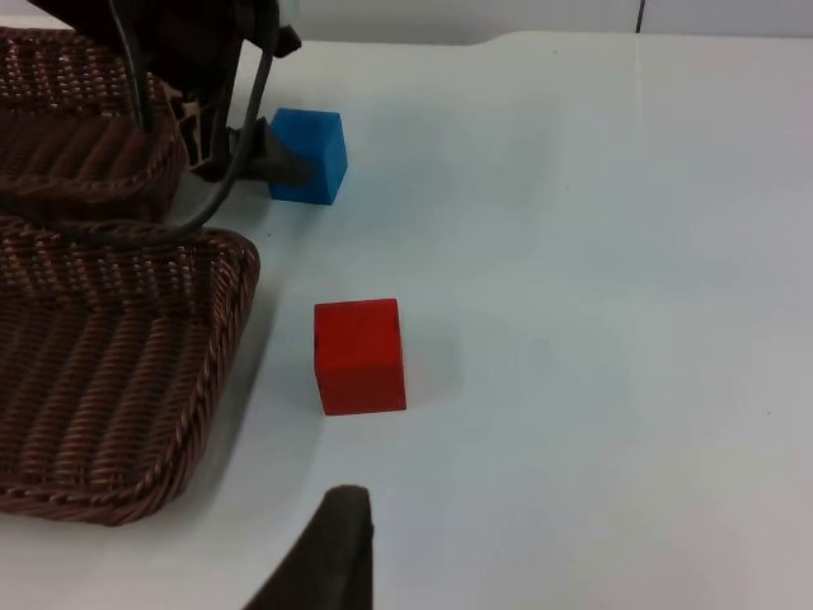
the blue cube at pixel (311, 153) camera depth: 55.4 cm
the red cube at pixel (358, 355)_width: 5.0 cm
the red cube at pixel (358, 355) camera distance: 43.3 cm
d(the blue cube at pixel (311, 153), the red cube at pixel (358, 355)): 18.9 cm
